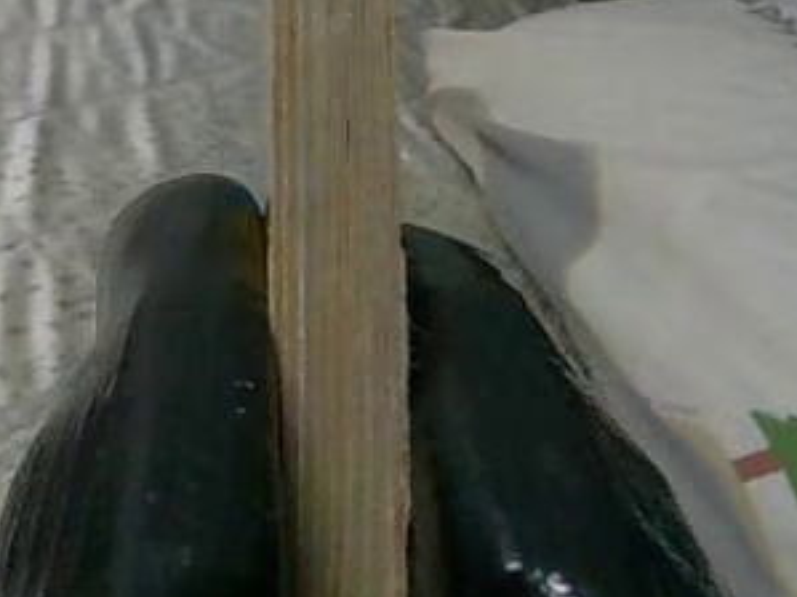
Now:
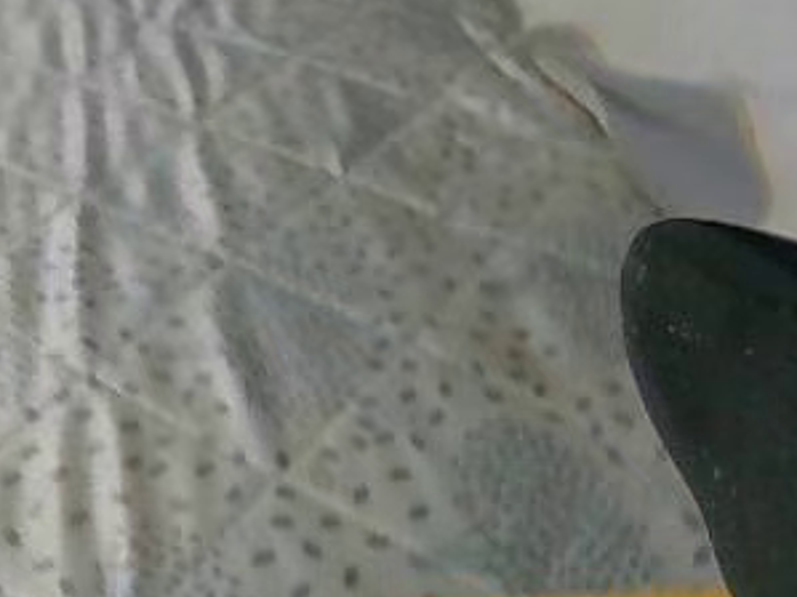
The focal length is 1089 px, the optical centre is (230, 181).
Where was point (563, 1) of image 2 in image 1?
[469, 72]
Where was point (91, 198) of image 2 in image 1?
[51, 117]
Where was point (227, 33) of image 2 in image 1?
[181, 33]
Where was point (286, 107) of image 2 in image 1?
[226, 99]
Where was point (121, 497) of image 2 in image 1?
[52, 325]
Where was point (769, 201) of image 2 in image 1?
[598, 224]
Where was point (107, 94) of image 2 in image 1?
[73, 48]
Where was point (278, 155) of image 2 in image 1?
[211, 129]
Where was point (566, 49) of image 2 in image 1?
[464, 107]
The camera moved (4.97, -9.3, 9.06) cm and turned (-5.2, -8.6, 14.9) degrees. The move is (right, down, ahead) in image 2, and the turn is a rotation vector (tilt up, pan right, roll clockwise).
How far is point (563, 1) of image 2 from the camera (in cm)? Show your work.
Match in image 1: (469, 72)
Lens distortion: small
With the camera's turn undone = (469, 72) rotated by (5.2, 8.6, -14.9) degrees = (599, -119)
Shift in y = -119 - 1 = -120 px
Pixels from centre = -119 - 181 = -300 px
Depth = (focal length * move down - pixels from centre * move ahead) / shift = (1089 * (-9.3) - (-300) * 9.06) / (-120) = (-10127.7 - (-2718)) / (-120) = -7409.7 / (-120) = 61.7 cm
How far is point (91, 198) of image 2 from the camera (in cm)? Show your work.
Match in image 1: (51, 117)
Lens distortion: small
With the camera's turn undone = (51, 117) rotated by (5.2, 8.6, -14.9) degrees = (191, 47)
Shift in y = 47 - 198 = -151 px
Pixels from centre = 47 - 181 = -134 px
Depth = (focal length * move down - pixels from centre * move ahead) / shift = (1089 * (-9.3) - (-134) * 9.06) / (-151) = (-10127.7 - (-1214.04)) / (-151) = -8913.66 / (-151) = 59.0 cm
